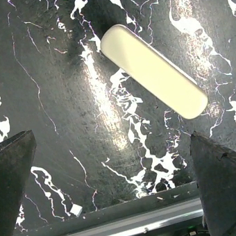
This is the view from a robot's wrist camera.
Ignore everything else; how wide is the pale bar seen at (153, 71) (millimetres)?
29
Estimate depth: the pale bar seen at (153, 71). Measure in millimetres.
223
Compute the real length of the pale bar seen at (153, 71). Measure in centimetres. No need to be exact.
10
